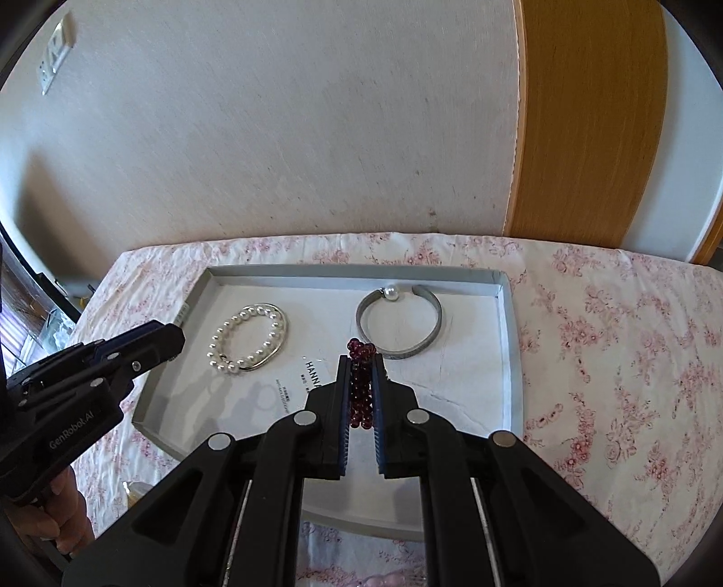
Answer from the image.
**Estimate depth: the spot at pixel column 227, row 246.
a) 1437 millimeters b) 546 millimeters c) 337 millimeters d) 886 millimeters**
c

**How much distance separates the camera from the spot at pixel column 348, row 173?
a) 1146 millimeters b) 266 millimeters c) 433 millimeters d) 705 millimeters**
b

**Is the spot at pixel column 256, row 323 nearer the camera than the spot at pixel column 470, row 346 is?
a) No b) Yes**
a

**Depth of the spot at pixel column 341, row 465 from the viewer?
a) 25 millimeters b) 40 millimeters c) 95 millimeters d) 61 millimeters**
d

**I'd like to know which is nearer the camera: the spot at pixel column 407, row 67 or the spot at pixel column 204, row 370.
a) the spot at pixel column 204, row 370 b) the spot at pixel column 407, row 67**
b

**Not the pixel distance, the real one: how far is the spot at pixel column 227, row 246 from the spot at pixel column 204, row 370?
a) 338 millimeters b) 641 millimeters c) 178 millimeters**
c

